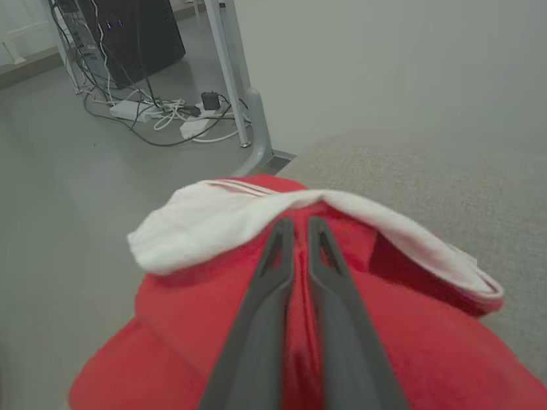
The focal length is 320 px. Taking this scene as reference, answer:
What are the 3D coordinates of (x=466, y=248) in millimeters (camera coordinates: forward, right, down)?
(200, 128, 29)

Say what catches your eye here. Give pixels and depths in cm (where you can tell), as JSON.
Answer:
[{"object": "garment", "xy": [186, 320]}, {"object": "black cabinet", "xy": [119, 19], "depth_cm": 151.1}]

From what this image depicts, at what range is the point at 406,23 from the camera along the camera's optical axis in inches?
20.45

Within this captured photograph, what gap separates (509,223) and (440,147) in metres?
0.121

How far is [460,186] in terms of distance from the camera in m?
0.250

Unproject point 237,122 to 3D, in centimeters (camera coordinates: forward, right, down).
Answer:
(99.4, -10.5, -25.3)

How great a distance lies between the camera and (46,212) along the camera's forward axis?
101.9 centimetres

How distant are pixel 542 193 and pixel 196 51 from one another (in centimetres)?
195.4

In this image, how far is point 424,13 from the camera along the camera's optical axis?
19.43 inches

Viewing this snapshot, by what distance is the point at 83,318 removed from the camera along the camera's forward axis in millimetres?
700

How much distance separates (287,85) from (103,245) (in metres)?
0.612

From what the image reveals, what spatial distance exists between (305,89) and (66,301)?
28.23 inches

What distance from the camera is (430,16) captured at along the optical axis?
490 mm

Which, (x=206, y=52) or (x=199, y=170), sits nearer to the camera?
(x=199, y=170)

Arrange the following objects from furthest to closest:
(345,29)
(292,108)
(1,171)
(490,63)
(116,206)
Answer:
(1,171) > (116,206) > (292,108) > (345,29) > (490,63)

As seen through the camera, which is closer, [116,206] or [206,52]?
[116,206]

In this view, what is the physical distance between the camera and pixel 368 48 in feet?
1.923

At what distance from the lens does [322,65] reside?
67.0 centimetres
